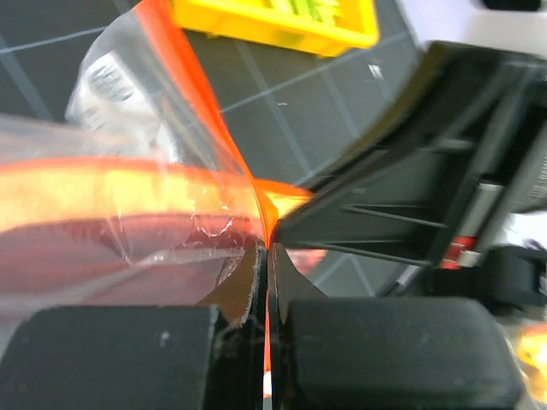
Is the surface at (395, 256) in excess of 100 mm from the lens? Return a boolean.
True

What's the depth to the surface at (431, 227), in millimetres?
164 mm

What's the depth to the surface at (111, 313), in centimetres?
3.3 cm

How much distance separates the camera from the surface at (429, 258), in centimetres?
16.8 cm

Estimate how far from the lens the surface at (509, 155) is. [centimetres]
14.3 cm

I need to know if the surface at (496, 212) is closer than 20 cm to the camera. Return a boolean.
True

